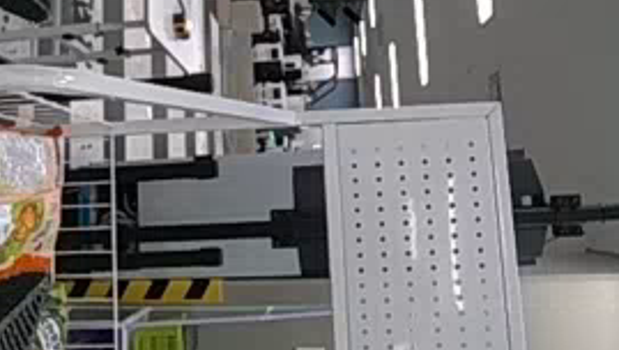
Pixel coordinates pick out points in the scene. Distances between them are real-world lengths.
distance from the point at x=316, y=330 to the point at x=215, y=332 = 0.4 meters.
the point at x=378, y=192 → the point at x=176, y=31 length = 1.3 meters.
lens-to-point at x=339, y=146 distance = 0.6 meters.
true distance the point at x=594, y=335 to the point at x=339, y=146 = 2.1 meters.
measured depth of the point at x=378, y=192 = 0.6 meters.
